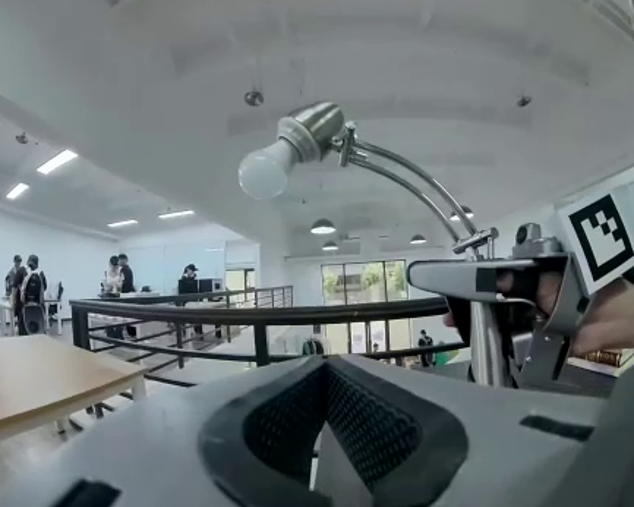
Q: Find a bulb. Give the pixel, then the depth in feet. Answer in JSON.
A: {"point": [264, 172], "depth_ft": 0.7}
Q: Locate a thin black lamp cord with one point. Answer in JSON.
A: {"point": null}
